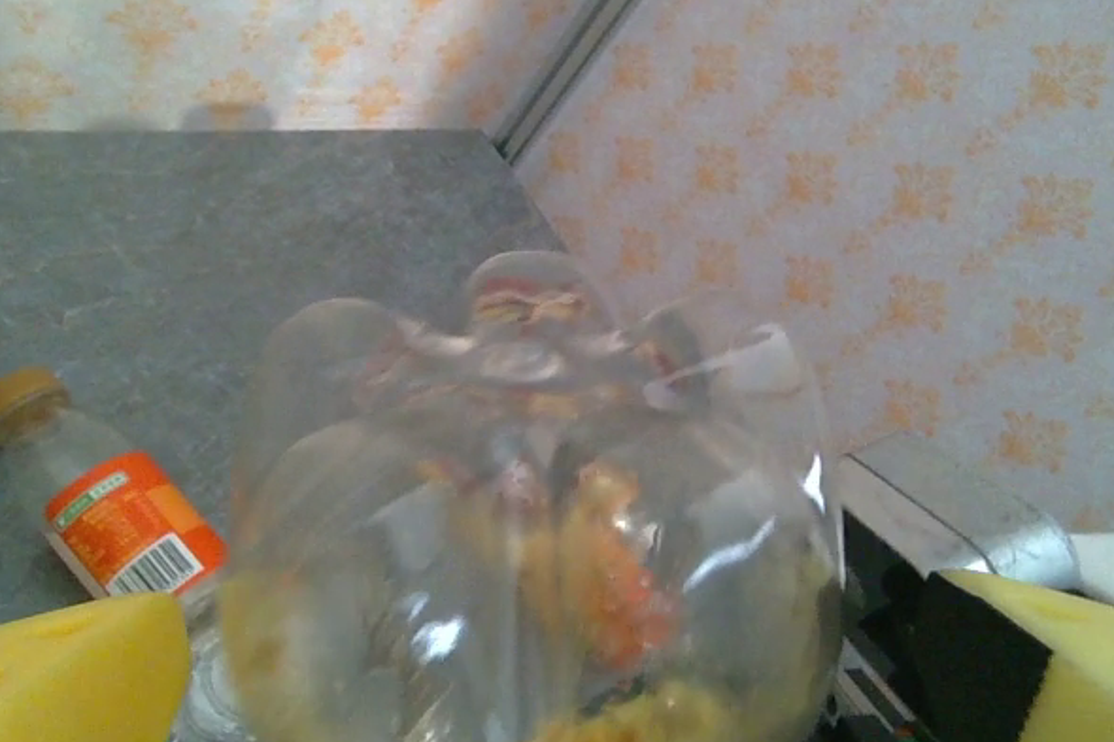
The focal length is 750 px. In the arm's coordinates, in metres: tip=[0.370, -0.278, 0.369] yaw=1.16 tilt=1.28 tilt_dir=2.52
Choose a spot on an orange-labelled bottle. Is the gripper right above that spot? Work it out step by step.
Orange-labelled bottle: at (102, 505)
Spot straight below the gripper: below the picture
Offset right in the picture ≈ -0.056 m
Offset up in the picture ≈ 0.141 m
Picture right, in the arm's axes = (cos(yaw), sin(yaw)) = (cos(1.16), sin(1.16)) = (0.399, 0.917)
Picture up, in the arm's axes = (-sin(yaw), cos(yaw)) = (-0.917, 0.399)
Move = offset right * picture right + offset up * picture up = -0.056 * (0.399, 0.917) + 0.141 * (-0.917, 0.399) = (-0.152, 0.005) m
New position = tip + move = (0.370, -0.278) + (-0.152, 0.005) = (0.218, -0.273) m
Distance to move = sqrt((-0.152)^2 + 0.005^2) = 0.152 m
Lined up (within 0.02 m)? 0.152 >= 0.02, so no
